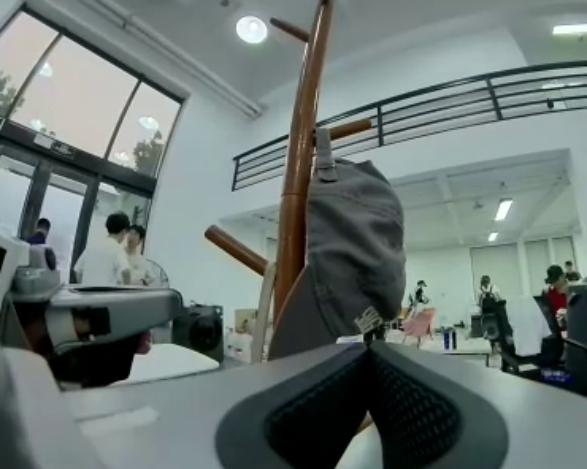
### Need the farther of pixel column 449, row 97 and the grey bag @ column 341, row 244 from the camera. Reply in plain English.
Looks like pixel column 449, row 97.

### Please tell me the depth of the brown coat rack pole @ column 300, row 149 as seen from the camera. In feet, please. A rough figure will do. Reply in plain English.
Roughly 1 ft.

### What's the depth to pixel column 389, row 37? In feet, please. A rough figure will do. Reply in plain English.
Estimated at 9 ft.

### how far pixel column 389, row 159 from the grey bag @ column 341, row 244
In feet, please. A rough figure will do. Reply in plain English.
roughly 9 ft

